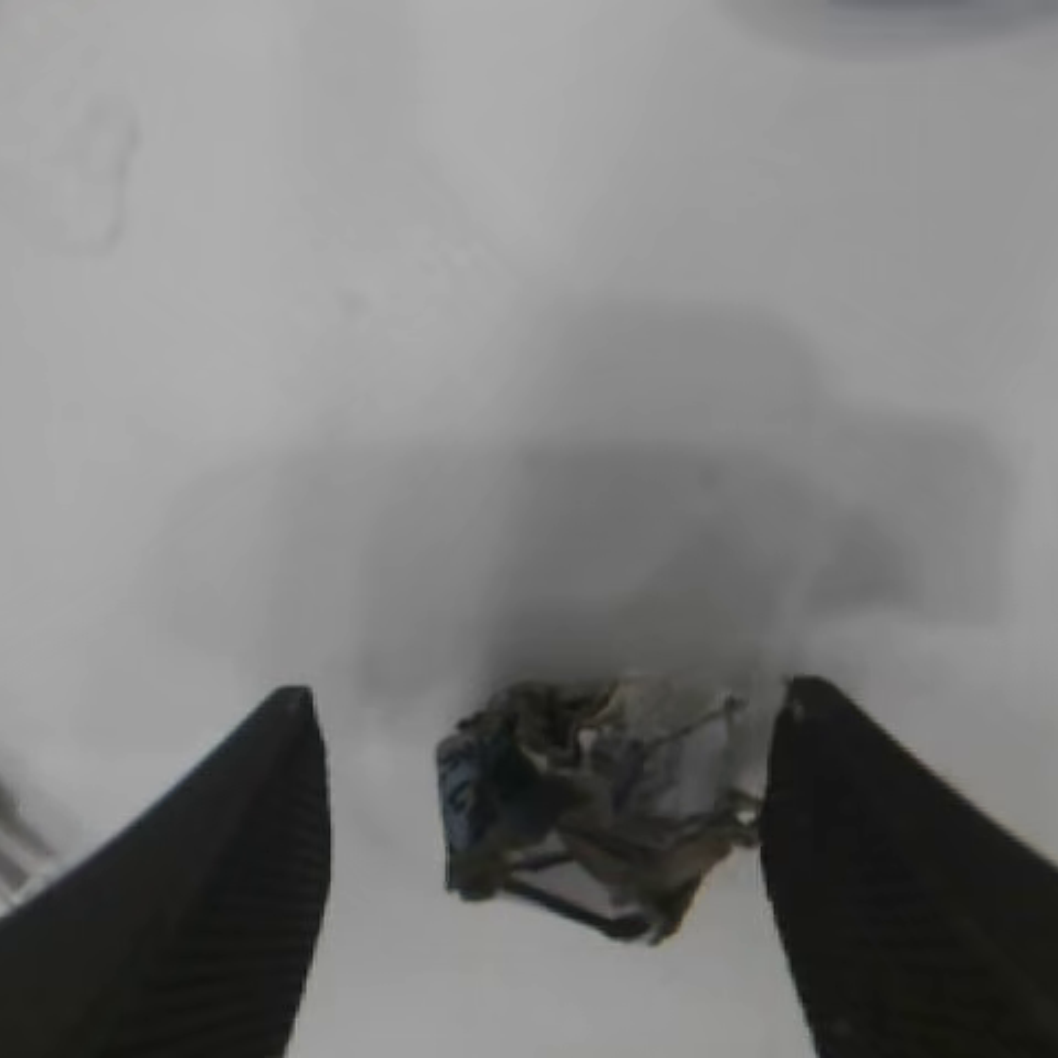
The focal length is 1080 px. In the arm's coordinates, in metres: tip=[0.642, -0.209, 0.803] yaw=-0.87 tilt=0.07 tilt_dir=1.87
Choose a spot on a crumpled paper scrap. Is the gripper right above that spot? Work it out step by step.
Crumpled paper scrap: at (591, 805)
Where the gripper would land: (539, 715)
Gap right in the picture ≈ 0.006 m
Gap up in the picture ≈ -0.005 m
Picture right, in the arm's axes = (cos(yaw), sin(yaw)) = (cos(-0.87), sin(-0.87)) = (0.645, -0.764)
Picture up, in the arm's axes = (-sin(yaw), cos(yaw)) = (0.764, 0.645)
Move = gap right · picture right + gap up · picture up = 0.006 · (0.645, -0.764) + (-0.005) · (0.764, 0.645) = (0.000, -0.008) m
Target = tip + move = (0.642, -0.209) + (0.000, -0.008) = (0.642, -0.217) m
Length of the move = √(0.000² + (-0.008)²) = 0.008 m
Lined up (within 0.02 m)? 0.008 < 0.02, so yes
